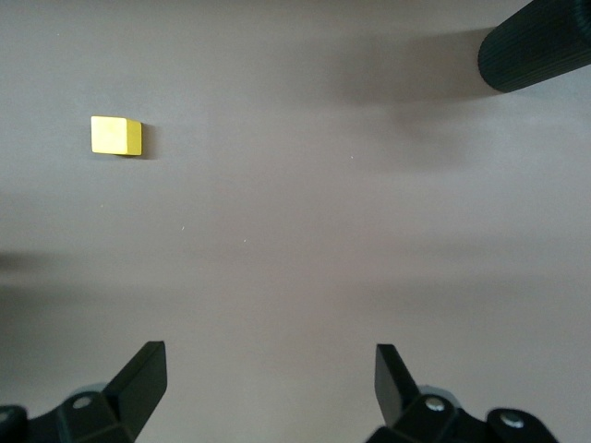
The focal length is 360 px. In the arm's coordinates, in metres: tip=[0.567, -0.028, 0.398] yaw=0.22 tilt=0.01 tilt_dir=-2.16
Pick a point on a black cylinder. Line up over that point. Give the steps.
Black cylinder: pixel (540, 44)
Spot straight below the gripper: (290, 230)
Error right in the picture ≈ 0.268 m
Error up in the picture ≈ 0.217 m
Picture right, in the arm's axes = (cos(yaw), sin(yaw)) = (cos(0.22), sin(0.22)) = (0.976, 0.218)
Picture up, in the arm's axes = (-sin(yaw), cos(yaw)) = (-0.218, 0.976)
Move = error right × picture right + error up × picture up = 0.268 × (0.976, 0.218) + 0.217 × (-0.218, 0.976) = (0.214, 0.270) m
Goal = tip + move = (0.567, -0.028) + (0.214, 0.270) = (0.781, 0.242) m
Distance to move = √(0.214² + 0.270²) = 0.345 m
Lined up before the move (within 0.02 m)? 0.345 ≥ 0.02, so no
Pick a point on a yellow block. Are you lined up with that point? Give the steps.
Yellow block: pixel (116, 136)
Spot straight below the gripper: (290, 230)
Error right in the picture ≈ -0.234 m
Error up in the picture ≈ 0.140 m
Picture right, in the arm's axes = (cos(yaw), sin(yaw)) = (cos(0.22), sin(0.22)) = (0.976, 0.218)
Picture up, in the arm's axes = (-sin(yaw), cos(yaw)) = (-0.218, 0.976)
Move = error right × picture right + error up × picture up = -0.234 × (0.976, 0.218) + 0.140 × (-0.218, 0.976) = (-0.259, 0.086) m
Goal = tip + move = (0.567, -0.028) + (-0.259, 0.086) = (0.308, 0.058) m
Distance to move = √((-0.259)² + 0.086²) = 0.273 m
Lined up (within 0.02 m)? 0.273 ≥ 0.02, so no
